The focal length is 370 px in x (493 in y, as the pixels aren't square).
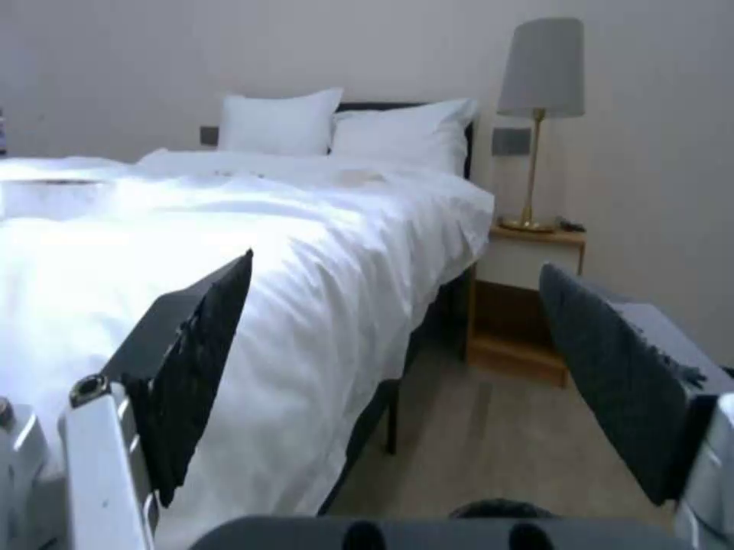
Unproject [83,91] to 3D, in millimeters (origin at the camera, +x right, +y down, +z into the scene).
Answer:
(-2063, -981, 2701)

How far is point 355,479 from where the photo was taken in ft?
3.19

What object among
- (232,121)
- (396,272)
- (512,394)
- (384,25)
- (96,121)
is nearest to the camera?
(396,272)

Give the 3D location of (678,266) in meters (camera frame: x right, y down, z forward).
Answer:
(1.319, -0.010, 1.559)

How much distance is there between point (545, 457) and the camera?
108.3 cm

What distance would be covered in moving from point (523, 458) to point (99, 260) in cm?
111.6

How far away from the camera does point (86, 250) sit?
0.29 meters

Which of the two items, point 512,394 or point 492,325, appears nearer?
point 512,394

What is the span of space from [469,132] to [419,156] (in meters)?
0.36

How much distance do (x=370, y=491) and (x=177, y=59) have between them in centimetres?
236.1

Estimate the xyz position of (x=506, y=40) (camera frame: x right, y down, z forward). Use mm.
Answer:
(645, -793, 1708)

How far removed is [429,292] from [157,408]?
819mm

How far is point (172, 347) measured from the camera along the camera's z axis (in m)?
0.09

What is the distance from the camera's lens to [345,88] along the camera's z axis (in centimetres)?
201.9

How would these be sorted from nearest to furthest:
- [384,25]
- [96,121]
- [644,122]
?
[644,122] → [384,25] → [96,121]

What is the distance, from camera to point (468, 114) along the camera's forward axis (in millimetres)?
1775

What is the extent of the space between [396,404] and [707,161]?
1.49 meters

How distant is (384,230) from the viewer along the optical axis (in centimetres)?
61.9

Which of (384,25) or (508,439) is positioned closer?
(508,439)

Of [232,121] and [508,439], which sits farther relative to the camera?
[232,121]

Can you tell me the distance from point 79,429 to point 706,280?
6.760 ft

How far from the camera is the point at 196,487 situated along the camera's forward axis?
0.24 meters

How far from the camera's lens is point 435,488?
96.1 cm
